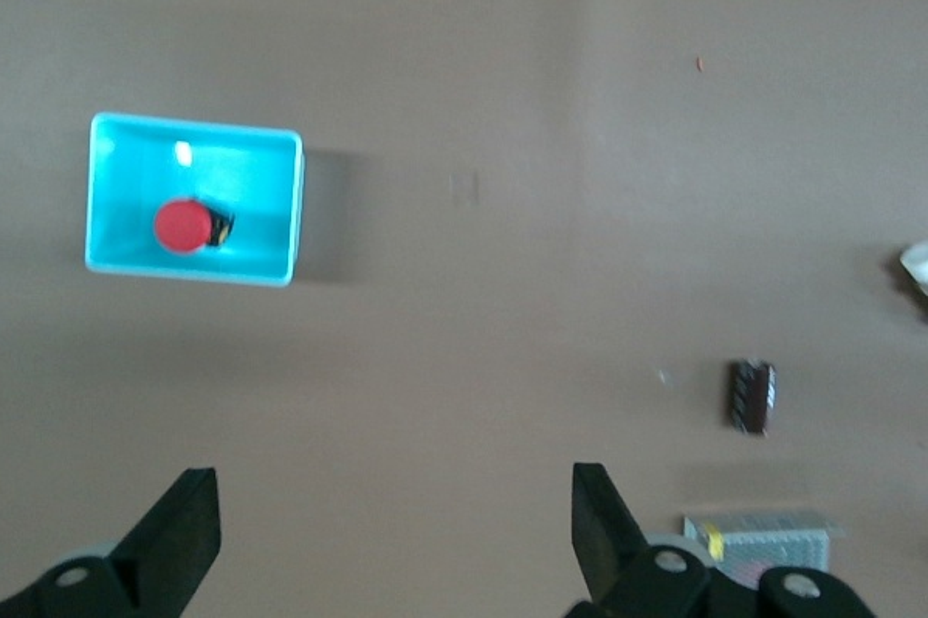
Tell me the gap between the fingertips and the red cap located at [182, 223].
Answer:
31.1 cm
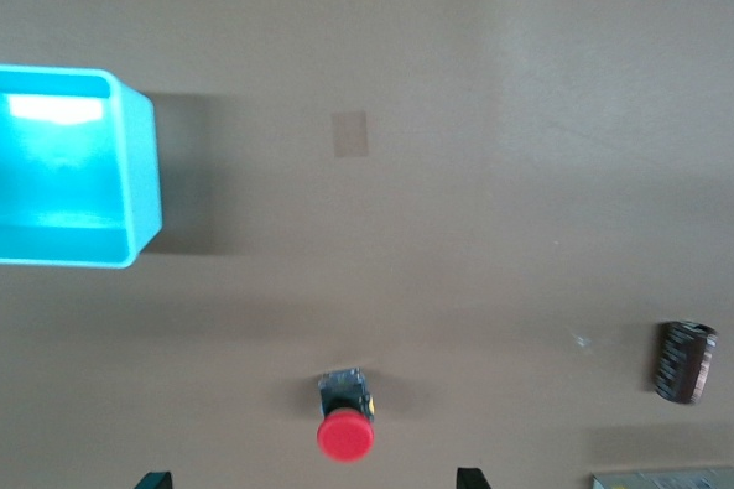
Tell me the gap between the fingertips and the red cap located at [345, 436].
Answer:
16.1 cm
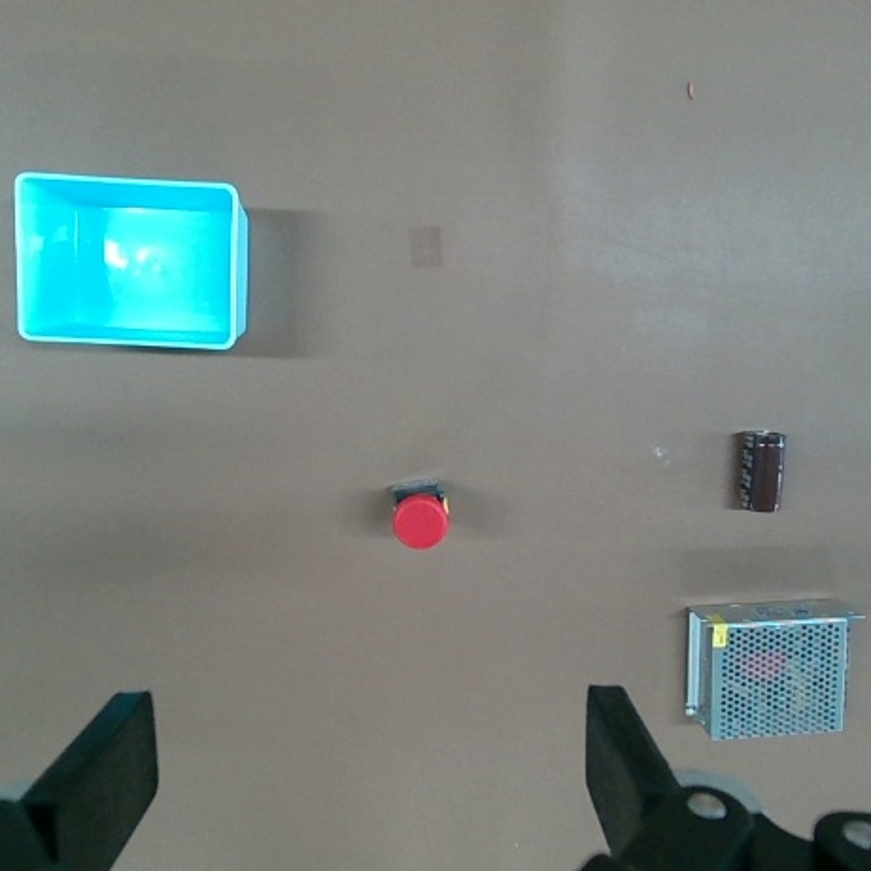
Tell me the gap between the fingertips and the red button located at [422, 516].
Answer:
34.6 cm
